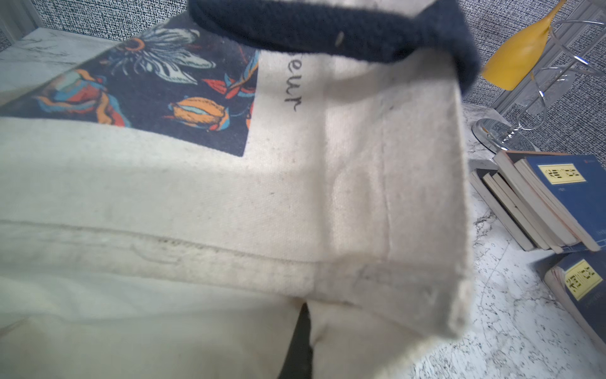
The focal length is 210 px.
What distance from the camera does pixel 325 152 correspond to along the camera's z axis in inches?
3.87

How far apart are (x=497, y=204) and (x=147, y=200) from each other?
45.1cm

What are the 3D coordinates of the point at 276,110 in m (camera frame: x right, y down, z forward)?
(-0.018, -0.043, 0.118)

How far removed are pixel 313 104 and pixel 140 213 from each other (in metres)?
0.091

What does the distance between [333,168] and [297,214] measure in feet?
0.081

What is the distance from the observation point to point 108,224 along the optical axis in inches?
3.23

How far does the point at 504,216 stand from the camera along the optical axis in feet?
1.096

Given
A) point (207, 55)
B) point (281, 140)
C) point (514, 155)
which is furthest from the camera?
point (514, 155)

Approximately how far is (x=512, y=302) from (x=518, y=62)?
46.5 cm

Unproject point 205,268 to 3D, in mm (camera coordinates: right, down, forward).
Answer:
(-42, 29, 85)

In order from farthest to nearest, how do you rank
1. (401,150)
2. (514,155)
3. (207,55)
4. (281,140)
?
(514,155) → (207,55) → (281,140) → (401,150)

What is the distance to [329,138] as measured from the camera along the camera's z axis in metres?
0.099

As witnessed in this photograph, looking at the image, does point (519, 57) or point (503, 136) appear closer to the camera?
point (519, 57)

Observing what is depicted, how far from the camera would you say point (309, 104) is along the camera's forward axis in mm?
113

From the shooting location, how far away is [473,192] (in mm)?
365

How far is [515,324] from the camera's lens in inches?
9.52

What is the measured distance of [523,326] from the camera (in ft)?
0.797

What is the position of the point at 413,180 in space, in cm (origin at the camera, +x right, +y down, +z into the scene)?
(3.2, -0.4, 6.4)

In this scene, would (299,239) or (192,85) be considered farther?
(192,85)

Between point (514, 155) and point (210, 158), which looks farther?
point (514, 155)

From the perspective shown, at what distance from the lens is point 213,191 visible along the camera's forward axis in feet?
0.313

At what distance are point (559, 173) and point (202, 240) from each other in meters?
0.459
